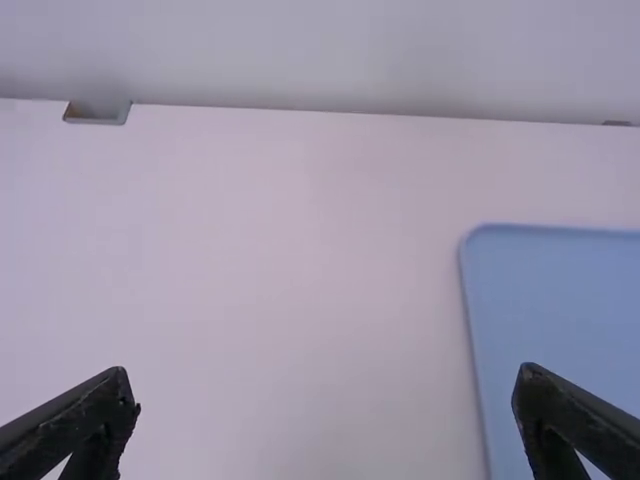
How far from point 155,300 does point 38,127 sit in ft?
0.79

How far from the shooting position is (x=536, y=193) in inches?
14.99

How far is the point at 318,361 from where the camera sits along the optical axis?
0.30 meters

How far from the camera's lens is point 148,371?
287mm

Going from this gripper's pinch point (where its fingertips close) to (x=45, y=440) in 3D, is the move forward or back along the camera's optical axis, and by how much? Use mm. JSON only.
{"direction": "back", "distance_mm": 28}

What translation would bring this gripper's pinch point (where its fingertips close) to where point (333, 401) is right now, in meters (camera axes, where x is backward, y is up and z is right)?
(-0.188, -0.079, 0.008)

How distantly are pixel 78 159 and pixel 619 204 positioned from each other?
52.9 cm

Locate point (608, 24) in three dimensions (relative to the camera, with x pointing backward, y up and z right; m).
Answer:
(-0.351, 0.199, 0.259)

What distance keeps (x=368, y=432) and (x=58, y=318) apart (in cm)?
25.1

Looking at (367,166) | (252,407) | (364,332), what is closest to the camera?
(252,407)

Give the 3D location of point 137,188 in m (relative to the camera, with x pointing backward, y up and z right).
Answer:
(-0.365, 0.052, -0.172)

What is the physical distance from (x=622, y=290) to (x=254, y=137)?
1.196 feet

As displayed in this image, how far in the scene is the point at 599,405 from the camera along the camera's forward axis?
2.75 inches

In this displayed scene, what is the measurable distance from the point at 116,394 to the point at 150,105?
0.40m

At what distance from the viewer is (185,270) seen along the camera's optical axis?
0.33m

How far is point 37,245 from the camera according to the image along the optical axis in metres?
0.33

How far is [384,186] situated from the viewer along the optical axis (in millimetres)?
378

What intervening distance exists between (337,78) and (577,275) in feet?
0.97

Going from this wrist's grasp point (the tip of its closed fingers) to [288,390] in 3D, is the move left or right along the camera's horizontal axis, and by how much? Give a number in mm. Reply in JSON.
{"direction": "left", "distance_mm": 25}

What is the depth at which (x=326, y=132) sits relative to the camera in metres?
0.41

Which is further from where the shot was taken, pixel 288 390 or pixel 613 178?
pixel 613 178

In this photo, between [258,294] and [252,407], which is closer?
[252,407]

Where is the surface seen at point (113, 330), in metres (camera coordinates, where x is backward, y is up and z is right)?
(-0.300, -0.066, -0.160)

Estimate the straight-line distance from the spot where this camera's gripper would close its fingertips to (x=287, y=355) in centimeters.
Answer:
21.0

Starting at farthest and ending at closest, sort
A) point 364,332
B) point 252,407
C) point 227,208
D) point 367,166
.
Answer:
point 367,166, point 227,208, point 364,332, point 252,407

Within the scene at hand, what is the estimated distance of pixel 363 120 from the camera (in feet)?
1.38
